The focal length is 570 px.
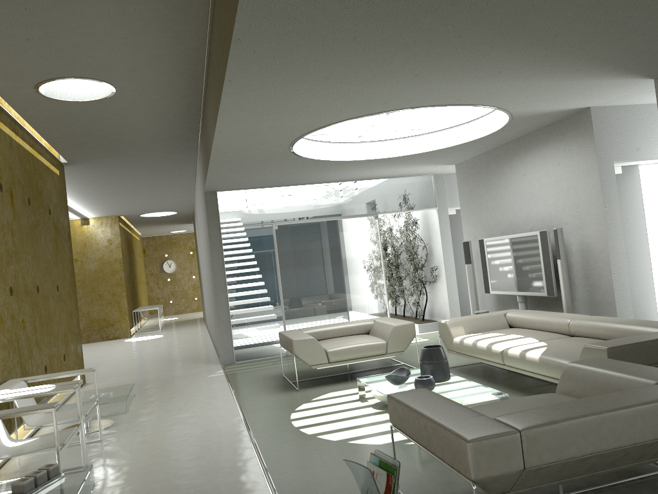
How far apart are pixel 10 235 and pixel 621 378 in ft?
17.8

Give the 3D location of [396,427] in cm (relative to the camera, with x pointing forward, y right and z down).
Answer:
(323, 38, 102)

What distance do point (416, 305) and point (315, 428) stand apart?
6.41m

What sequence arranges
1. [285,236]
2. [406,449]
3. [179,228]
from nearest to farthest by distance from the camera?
[406,449] < [285,236] < [179,228]

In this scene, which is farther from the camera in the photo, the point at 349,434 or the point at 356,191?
the point at 356,191

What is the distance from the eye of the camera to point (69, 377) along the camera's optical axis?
297 inches

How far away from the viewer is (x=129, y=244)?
697 inches

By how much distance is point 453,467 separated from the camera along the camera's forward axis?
2533mm

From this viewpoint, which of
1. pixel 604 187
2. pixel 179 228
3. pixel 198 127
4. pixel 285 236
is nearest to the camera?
pixel 604 187

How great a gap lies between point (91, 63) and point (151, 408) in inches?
144

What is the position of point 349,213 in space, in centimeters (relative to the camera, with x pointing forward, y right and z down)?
(947, 34, -56)

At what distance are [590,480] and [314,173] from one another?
5902 mm

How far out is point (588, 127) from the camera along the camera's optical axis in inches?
239

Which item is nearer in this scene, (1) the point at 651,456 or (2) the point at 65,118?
(1) the point at 651,456

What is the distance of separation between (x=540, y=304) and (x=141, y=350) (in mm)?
8261

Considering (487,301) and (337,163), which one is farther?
(487,301)

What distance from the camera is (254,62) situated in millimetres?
3641

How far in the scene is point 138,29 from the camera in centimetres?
433

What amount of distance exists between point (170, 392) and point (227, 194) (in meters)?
3.26

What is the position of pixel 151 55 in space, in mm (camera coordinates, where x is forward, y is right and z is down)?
(4860, -1510, -1630)

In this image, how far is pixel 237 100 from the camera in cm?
439

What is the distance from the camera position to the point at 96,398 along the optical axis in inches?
205

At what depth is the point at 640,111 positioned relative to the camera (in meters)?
6.16
